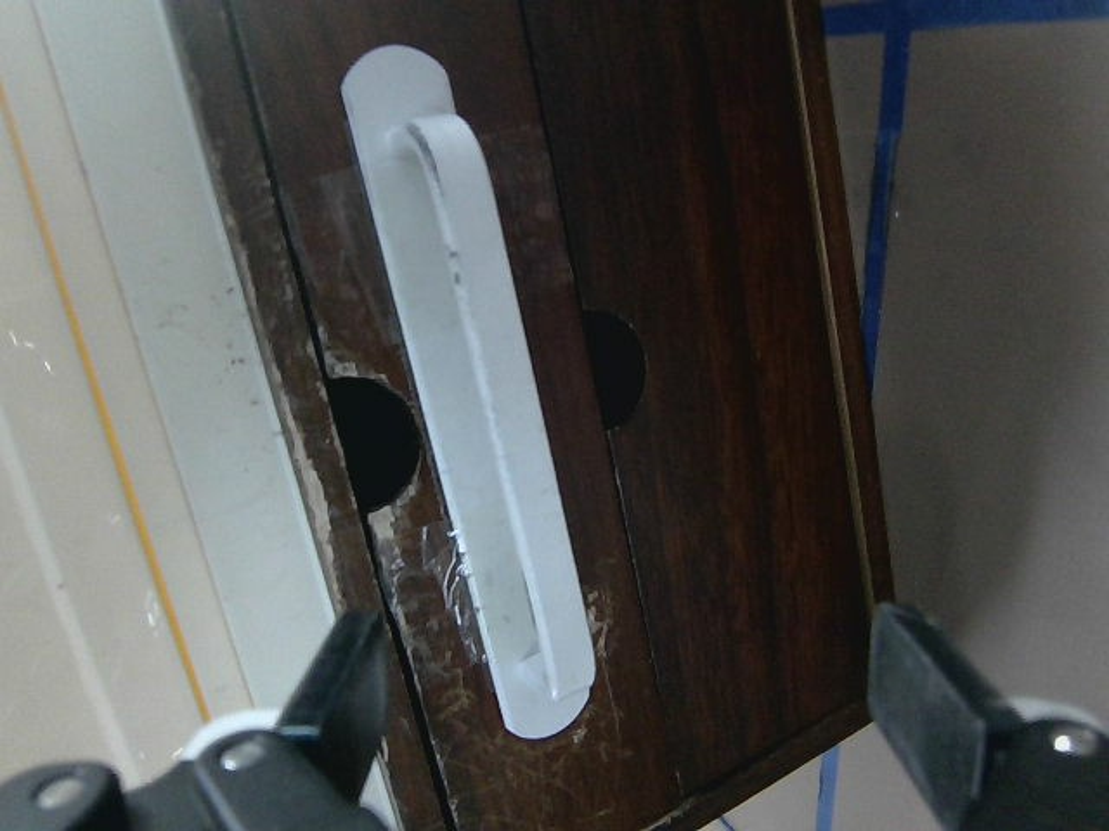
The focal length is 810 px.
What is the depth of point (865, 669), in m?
0.32
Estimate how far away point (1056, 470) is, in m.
0.25
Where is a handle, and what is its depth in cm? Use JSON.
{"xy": [421, 160], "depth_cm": 19.2}
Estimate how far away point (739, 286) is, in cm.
27.3
